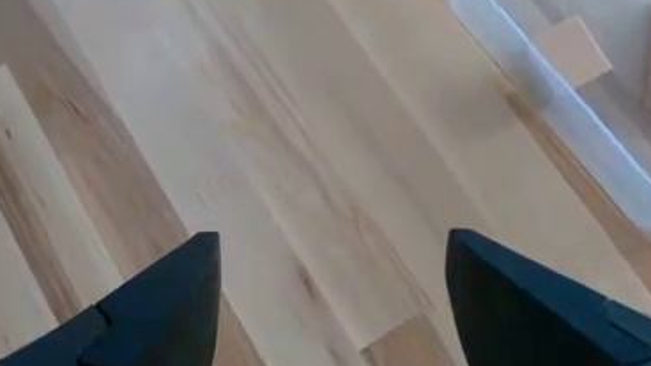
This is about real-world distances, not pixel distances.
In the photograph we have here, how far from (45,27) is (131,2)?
55mm

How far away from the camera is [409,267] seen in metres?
0.30

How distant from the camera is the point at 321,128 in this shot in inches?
12.20

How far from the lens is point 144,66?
320 mm

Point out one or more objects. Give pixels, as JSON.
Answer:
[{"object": "clear bin", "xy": [485, 4]}]

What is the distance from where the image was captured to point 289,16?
1.045 ft

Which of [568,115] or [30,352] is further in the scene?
[568,115]

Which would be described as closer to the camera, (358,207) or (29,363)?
(29,363)

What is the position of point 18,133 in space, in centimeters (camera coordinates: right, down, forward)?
(-17.9, -2.9, 32.1)

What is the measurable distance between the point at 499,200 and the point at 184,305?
0.806 ft

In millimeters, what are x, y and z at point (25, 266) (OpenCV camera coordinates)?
(-168, 47, 311)

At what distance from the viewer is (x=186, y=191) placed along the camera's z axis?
31.0cm

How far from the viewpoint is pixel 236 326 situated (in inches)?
11.83

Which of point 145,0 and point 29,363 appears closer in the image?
point 29,363

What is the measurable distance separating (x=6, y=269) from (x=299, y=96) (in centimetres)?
19.2

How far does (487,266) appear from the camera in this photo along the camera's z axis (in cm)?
9.0

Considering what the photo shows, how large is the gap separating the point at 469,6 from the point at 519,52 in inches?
1.44

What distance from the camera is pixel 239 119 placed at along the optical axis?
31.3 cm
